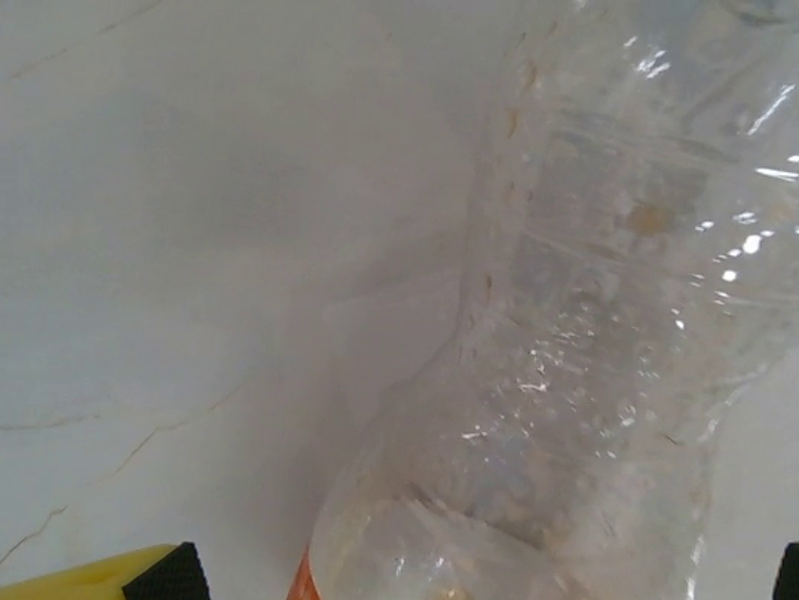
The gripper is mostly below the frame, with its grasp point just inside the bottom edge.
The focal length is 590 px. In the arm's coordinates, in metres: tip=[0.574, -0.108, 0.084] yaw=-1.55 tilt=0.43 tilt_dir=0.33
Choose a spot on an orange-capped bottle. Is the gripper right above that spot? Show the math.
Orange-capped bottle: pixel (594, 373)
Going straight down, the gripper lands at: (511, 493)
Offset right in the image ≈ 0.020 m
Offset up in the image ≈ 0.029 m
Image right, in the arm's axes = (cos(yaw), sin(yaw)) = (cos(-1.55), sin(-1.55)) = (0.021, -1.000)
Image up, in the arm's axes = (-sin(yaw), cos(yaw)) = (1.000, 0.021)
Move = offset right × image right + offset up × image up = 0.020 × (0.021, -1.000) + 0.029 × (1.000, 0.021) = (0.029, -0.019) m
Goal = tip + move = (0.574, -0.108) + (0.029, -0.019) = (0.603, -0.127) m
Distance to move = √(0.029² + (-0.019)²) = 0.035 m
Lined up (within 0.02 m)? 0.035 ≥ 0.02, so no
